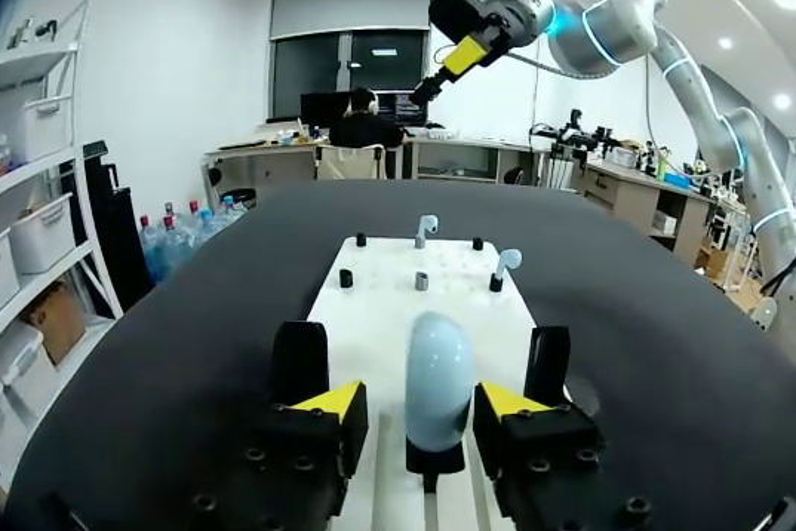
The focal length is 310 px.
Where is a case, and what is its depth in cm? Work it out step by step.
Pixel: (435, 376)
Edge pixels: (405, 381), (475, 381)
Span in the image = 475 - 405 = 70 px
Physical span ~ 2.2 cm
Distance = focal length * physical span / span in the image = 310 * 2.2 / 70 = 9.7 cm
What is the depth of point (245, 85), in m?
2.33
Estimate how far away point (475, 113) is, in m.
2.56
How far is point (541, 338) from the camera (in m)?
0.14
